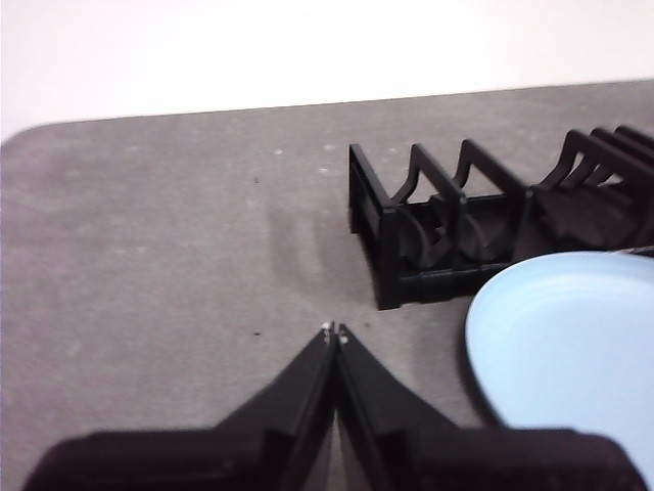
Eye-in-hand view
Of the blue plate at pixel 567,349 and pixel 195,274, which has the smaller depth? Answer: The blue plate at pixel 567,349
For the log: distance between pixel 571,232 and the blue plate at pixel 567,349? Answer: 11.9cm
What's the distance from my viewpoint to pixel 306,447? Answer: 8.3cm
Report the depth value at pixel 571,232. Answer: 36.8cm
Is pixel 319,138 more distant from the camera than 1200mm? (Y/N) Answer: N
